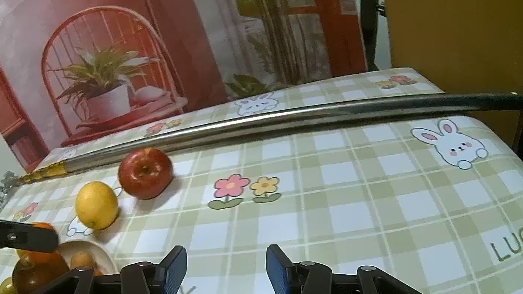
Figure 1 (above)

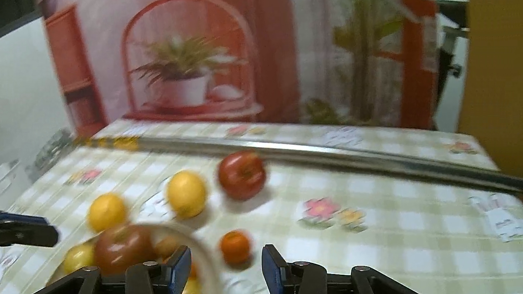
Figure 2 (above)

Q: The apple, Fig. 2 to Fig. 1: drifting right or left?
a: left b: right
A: a: left
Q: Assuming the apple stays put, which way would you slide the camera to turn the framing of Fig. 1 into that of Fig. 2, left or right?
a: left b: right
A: a: left
